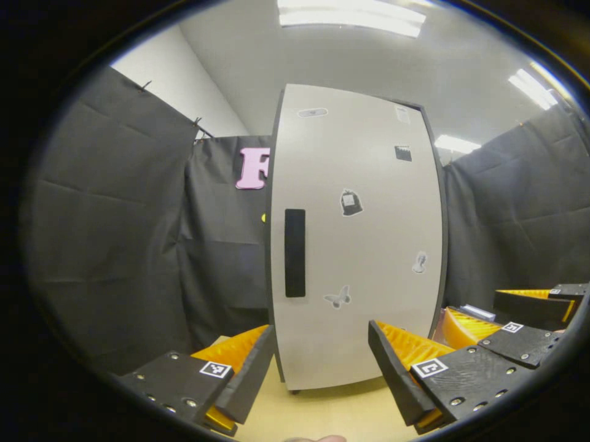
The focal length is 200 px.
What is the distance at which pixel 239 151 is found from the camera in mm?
1205

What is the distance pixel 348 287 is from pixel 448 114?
2.893m

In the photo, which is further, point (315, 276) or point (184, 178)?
point (184, 178)

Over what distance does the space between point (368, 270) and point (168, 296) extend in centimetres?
97.9

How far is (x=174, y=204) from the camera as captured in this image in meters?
0.965

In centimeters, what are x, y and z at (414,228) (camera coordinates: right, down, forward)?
(24.2, 1.6, 34.7)

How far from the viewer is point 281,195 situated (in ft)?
1.209

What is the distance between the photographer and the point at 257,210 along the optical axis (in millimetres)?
1100

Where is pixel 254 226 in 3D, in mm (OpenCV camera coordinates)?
(-222, 36, 1062)

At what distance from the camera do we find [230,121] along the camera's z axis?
2.270 metres

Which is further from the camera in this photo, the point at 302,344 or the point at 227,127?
the point at 227,127

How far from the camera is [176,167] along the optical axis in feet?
3.262

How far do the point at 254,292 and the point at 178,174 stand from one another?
885mm

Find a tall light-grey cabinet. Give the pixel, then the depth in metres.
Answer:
(360, 245), 0.350 metres

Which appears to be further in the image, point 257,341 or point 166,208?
point 166,208

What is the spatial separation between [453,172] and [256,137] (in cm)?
132.9

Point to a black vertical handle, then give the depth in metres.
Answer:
(295, 253), 0.344 metres

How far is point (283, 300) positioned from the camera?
0.348 metres

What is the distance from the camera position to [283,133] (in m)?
0.385

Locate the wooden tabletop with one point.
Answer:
(329, 411)
